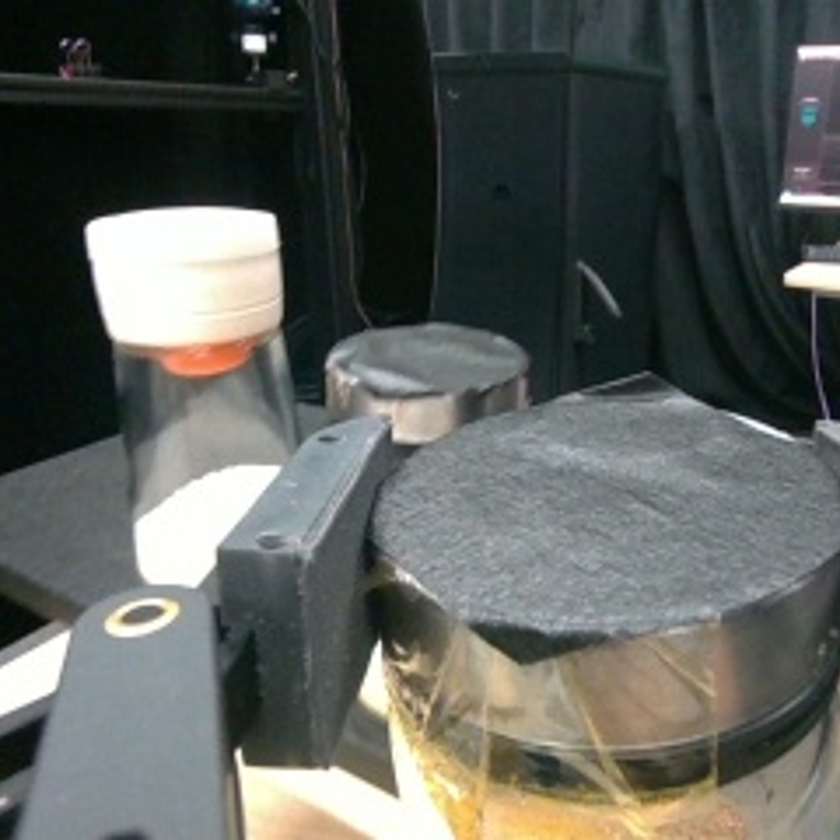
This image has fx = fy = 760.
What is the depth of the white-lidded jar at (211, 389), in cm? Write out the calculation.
Physical size ≈ 5.4 cm
Endpoints: (119, 404), (288, 377)
Size in the image = √((288 − 119)² + (404 − 377)²) = 171 px
Distance from the camera = focal length × physical size / size in the image = 760 × 5.4 / 171 = 24.0 cm
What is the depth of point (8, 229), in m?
1.141
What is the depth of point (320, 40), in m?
1.455
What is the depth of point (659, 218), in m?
2.215
